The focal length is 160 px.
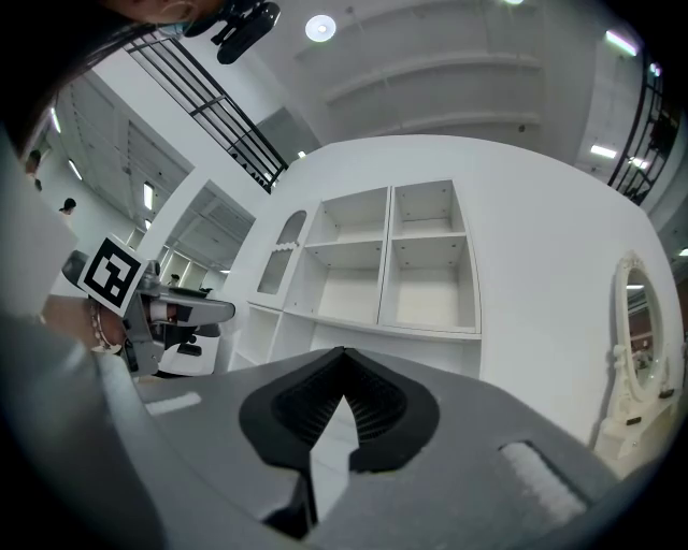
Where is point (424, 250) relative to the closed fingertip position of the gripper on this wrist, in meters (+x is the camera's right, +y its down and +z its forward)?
(0.304, -0.128, 0.458)

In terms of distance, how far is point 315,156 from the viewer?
2.00 meters

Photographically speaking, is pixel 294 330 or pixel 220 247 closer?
pixel 294 330

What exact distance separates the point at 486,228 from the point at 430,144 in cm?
96.7

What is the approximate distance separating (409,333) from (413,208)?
0.61m

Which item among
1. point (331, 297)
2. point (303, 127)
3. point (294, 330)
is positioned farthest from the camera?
point (303, 127)

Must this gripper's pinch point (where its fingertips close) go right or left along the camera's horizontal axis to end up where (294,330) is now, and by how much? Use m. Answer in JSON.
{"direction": "left", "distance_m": 0.214}

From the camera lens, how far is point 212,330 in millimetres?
897

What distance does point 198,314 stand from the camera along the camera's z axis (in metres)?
0.14

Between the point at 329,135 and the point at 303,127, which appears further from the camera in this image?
the point at 329,135

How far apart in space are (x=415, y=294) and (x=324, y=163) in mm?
1809

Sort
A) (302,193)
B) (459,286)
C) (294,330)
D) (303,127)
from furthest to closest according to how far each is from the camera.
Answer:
(303,127)
(302,193)
(294,330)
(459,286)

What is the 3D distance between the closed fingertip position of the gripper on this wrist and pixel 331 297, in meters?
0.74

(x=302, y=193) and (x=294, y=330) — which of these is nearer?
(x=294, y=330)

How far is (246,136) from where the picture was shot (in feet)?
6.01

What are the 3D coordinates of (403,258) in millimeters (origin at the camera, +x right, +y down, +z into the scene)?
(245, -52, 642)

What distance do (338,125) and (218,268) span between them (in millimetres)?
5640

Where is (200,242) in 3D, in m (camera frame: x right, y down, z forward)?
(-3.416, -0.688, 3.101)

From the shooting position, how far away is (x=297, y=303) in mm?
706

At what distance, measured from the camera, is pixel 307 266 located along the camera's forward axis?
0.77 metres

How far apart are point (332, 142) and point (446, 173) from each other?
11.997ft

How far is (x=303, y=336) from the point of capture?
2.411ft

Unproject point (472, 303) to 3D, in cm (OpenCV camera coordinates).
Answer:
(35.4, 8.9, 37.5)

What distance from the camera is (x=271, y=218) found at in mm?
1634

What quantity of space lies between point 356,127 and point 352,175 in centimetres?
324.8

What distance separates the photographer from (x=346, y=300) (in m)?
0.80

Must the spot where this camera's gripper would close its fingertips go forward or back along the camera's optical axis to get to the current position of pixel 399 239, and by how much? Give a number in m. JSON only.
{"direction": "forward", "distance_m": 0.432}
